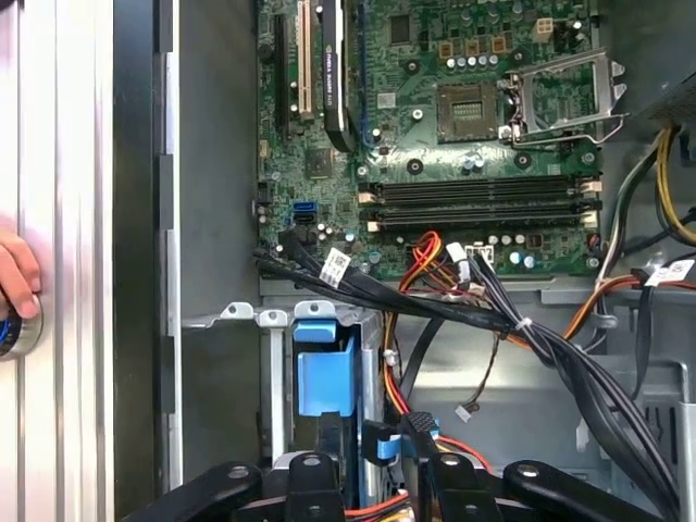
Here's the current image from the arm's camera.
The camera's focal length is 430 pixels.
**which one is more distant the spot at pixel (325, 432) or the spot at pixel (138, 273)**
spot at pixel (138, 273)

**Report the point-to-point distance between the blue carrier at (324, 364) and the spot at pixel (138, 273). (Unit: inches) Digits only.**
3.3

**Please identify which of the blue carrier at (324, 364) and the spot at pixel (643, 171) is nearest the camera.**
blue carrier at (324, 364)

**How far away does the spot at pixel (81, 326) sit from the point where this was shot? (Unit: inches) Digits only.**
14.8

